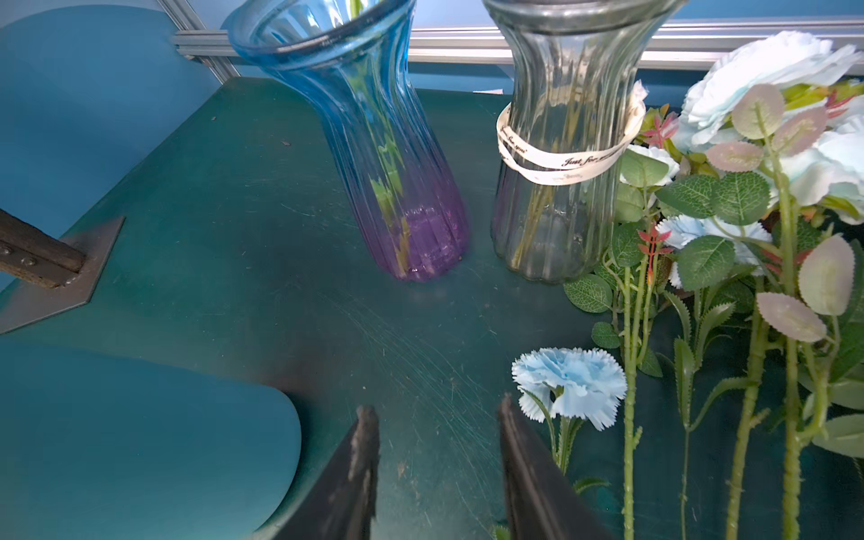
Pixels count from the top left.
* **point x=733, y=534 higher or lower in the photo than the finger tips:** Lower.
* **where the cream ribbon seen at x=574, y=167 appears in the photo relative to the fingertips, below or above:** Above.
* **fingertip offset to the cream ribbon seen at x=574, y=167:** Right 3.3 inches, then up 2.0 inches, then forward 4.9 inches.
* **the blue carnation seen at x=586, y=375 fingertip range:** 5.7 inches.
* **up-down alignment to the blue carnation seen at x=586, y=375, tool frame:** Down 2.6 inches.
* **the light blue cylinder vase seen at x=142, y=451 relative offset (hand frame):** Left 5.2 inches, then down 1.9 inches, then forward 0.9 inches.
